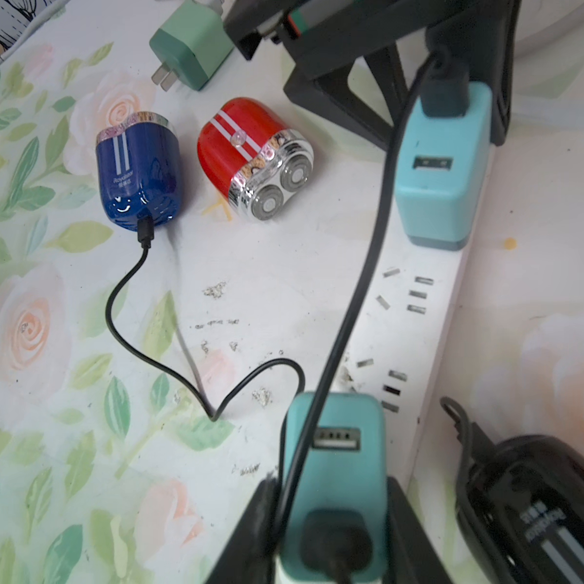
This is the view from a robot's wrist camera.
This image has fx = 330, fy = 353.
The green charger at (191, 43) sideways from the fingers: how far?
For the green charger at (191, 43): 10.0 cm to the left.
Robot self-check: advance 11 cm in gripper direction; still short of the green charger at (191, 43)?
yes
